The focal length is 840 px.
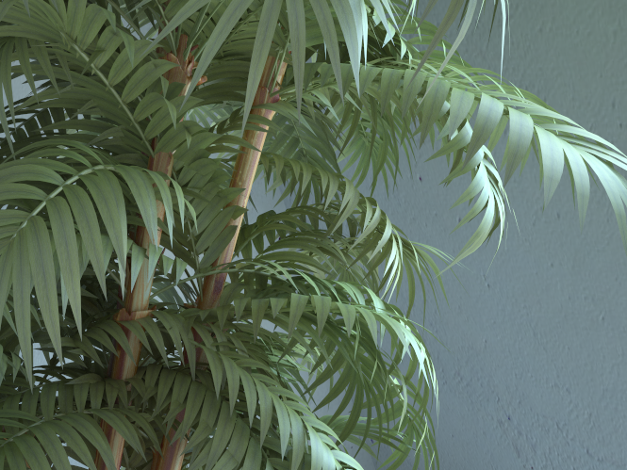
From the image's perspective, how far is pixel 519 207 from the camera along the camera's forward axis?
1.75m

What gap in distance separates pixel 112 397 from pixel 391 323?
28 centimetres

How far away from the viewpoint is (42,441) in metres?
0.68

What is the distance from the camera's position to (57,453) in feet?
2.22

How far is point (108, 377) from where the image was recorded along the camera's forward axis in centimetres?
89

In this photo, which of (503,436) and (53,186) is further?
(503,436)

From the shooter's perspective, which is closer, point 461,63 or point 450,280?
point 461,63

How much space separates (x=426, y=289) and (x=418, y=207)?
9.4 inches

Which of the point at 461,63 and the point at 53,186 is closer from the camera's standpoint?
the point at 53,186

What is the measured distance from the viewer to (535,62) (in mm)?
1548

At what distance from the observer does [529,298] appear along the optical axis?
1.85 metres

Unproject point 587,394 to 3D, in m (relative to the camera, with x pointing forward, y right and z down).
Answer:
(1.86, 0.60, 0.35)

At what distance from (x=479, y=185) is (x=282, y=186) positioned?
164 centimetres

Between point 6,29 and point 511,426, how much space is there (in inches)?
68.5

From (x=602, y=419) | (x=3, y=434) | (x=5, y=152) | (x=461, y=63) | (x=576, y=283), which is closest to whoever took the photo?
(x=3, y=434)

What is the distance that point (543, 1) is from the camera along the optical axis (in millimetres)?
1476

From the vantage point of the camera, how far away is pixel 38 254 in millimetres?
597

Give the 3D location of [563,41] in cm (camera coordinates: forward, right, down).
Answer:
(149, 44, -34)

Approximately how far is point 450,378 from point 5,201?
5.36ft

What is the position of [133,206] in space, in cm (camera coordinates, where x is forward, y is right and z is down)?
(84, -18, -3)

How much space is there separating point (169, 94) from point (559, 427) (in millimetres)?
1511

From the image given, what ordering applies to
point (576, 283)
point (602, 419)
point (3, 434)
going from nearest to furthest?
point (3, 434) → point (576, 283) → point (602, 419)

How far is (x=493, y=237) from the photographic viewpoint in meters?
1.84
